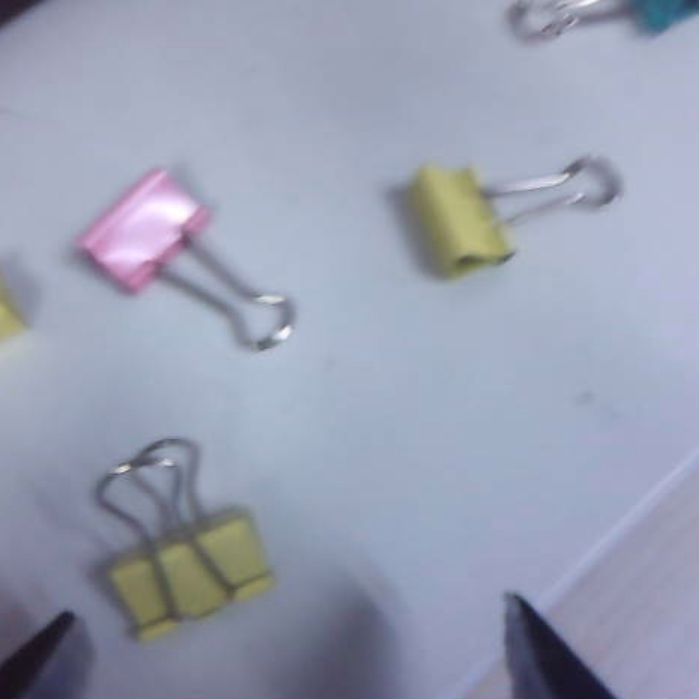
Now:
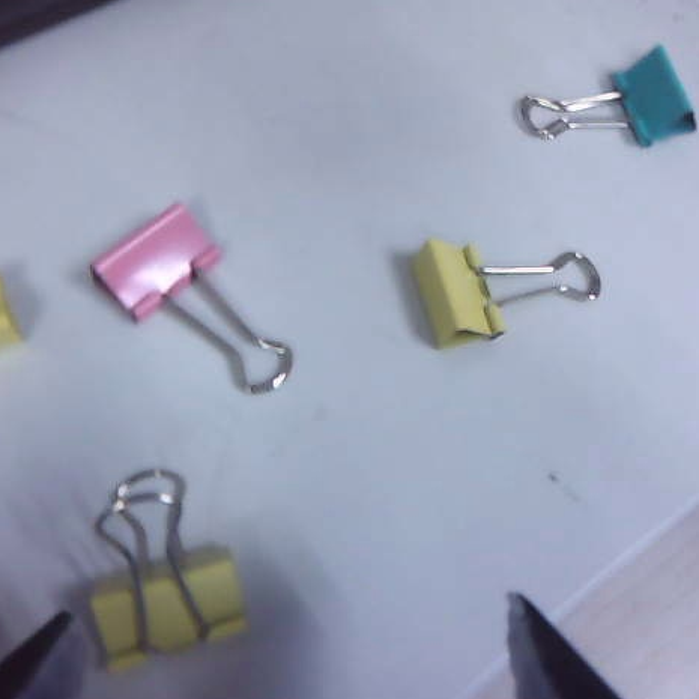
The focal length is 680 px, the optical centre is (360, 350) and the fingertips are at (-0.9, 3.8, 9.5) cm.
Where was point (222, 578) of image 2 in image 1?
[240, 539]
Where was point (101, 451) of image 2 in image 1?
[111, 428]
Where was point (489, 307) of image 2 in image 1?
[498, 228]
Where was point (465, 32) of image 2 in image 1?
out of view
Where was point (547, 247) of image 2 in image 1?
[559, 153]
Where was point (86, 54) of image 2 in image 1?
[59, 36]
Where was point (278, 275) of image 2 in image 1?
[271, 228]
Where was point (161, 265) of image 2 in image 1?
[149, 233]
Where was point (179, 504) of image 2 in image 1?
[192, 470]
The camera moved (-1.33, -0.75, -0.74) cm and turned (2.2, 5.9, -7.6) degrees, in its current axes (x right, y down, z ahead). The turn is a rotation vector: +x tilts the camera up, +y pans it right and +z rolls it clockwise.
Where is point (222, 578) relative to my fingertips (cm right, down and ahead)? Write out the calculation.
Same point in image 1: (240, 539)
Lens distortion: small
Without the rotation = (240, 539) rotated by (-2.2, -5.9, 7.6) degrees = (138, 550)
Disparity in x = 138 − 222 = -84 px
Pixels from centre = 138 − 360 = -222 px
Depth = (focal length × move right − pixels from centre × move ahead) ÷ disparity = (680 × (-1.33) − (-222) × (-0.74)) ÷ (-84) = (-904.4 − 164.28) ÷ (-84) = -1068.68 ÷ (-84) = 12.7 cm
Right of the camera = (x − centre x) × depth ÷ focal length = (222 − 360) × 12.7 ÷ 680 = -2.6 cm
Down from the camera = (y − centre y) × depth ÷ focal length = (578 − 350) × 12.7 ÷ 680 = 4.3 cm
From the fingertips = (right, down, depth) − fingertips = (-2.6, 4.3, 12.7) − (-0.9, 3.8, 9.5) = (-1.7, 0.5, 3.2) cm
Between the fingers? no
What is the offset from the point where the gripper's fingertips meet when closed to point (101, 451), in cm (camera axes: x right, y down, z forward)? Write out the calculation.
Same point in image 1: (111, 428)
Lens distortion: small
Without the rotation = (111, 428) rotated by (-2.2, -5.9, 7.6) degrees = (17, 419)
Disparity in x = 17 − 101 = -84 px
Pixels from centre = 17 − 360 = -343 px
Depth = (focal length × move right − pixels from centre × move ahead) ÷ disparity = (680 × (-1.33) − (-343) × (-0.74)) ÷ (-84) = (-904.4 − 253.82) ÷ (-84) = -1158.22 ÷ (-84) = 13.8 cm
Right of the camera = (x − centre x) × depth ÷ focal length = (101 − 360) × 13.8 ÷ 680 = -5.3 cm
Down from the camera = (y − centre y) × depth ÷ focal length = (451 − 350) × 13.8 ÷ 680 = 2.0 cm
From the fingertips = (right, down, depth) − fingertips = (-5.3, 2.0, 13.8) − (-0.9, 3.8, 9.5) = (-4.4, -1.8, 4.3) cm
Between the fingers? no
